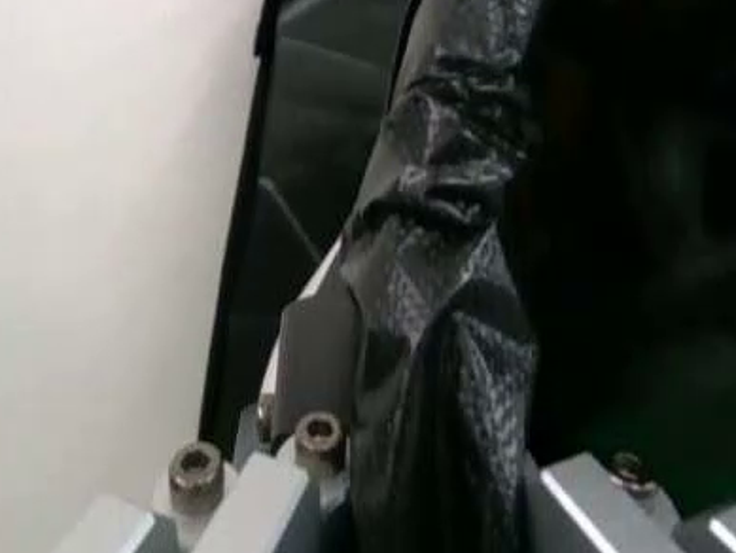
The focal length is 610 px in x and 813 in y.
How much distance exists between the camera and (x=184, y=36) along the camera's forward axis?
1.161 ft

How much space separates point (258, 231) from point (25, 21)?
15.4 centimetres

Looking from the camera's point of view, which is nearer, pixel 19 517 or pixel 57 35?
pixel 57 35

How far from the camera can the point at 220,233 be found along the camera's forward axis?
1.280 ft

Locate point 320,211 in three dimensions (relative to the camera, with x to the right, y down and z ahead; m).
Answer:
(-0.029, -0.029, 0.370)

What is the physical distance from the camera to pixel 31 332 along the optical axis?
0.36 meters

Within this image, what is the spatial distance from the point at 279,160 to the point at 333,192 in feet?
0.13

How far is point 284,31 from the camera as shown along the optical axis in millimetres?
336

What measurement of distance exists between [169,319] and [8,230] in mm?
103

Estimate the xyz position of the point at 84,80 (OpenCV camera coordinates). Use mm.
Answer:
(-163, -84, 341)

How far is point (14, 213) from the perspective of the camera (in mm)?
345

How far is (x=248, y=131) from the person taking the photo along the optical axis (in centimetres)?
37.1

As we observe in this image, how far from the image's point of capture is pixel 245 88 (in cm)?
37.3

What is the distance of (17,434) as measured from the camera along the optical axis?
1.234ft

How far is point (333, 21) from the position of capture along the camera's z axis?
13.60 inches

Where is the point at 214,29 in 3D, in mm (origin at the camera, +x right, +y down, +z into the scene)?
(-91, -109, 358)

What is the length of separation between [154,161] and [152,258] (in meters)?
0.05

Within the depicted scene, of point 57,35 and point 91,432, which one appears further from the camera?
point 91,432

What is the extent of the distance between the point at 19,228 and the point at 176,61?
119 mm

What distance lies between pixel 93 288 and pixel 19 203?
2.23 inches
